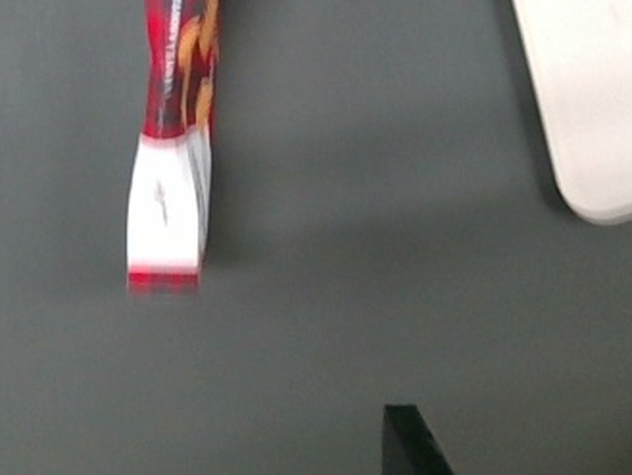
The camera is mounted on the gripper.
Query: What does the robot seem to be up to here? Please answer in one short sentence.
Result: It may be moving over a surface to pick up or place an item, though nothing is plainly being held.
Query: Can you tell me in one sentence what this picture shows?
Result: A dark grey surface is seen from above, with a red and white package at the upper left, part of a pale, round-cornered object at the upper right, and a dark piece poking in at the bottom.
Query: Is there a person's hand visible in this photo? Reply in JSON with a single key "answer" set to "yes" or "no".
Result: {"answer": "no"}
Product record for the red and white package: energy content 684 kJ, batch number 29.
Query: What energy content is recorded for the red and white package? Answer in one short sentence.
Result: Its recorded energy content is 684 kJ.
Query: Check the wrist cam and decide if the hand goes up or down to aim at the spot @ (177, 106).
Result: up
Query: Is the gripper going to be short of the spot @ (177, 106) even after moving 13 centimeters in the direction it points?
Result: Yes.
